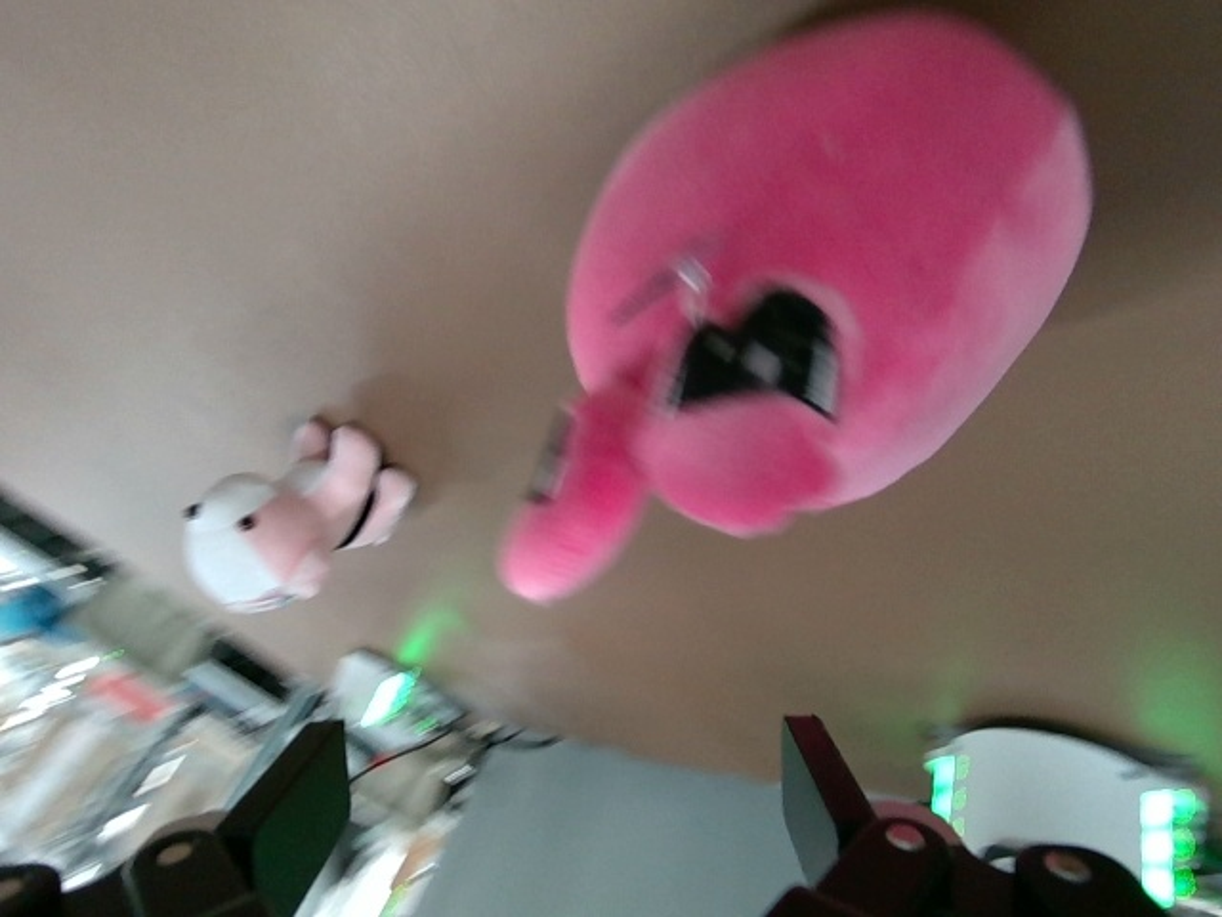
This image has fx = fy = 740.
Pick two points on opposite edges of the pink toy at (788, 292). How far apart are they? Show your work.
Physical size ≈ 21.4 cm
Edges: (518, 591), (1008, 51)
Size in the image = √((1008 - 518)² + (591 - 51)²) = 729 px
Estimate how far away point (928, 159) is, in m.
0.194
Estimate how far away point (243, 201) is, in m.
0.468
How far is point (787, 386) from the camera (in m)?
0.186
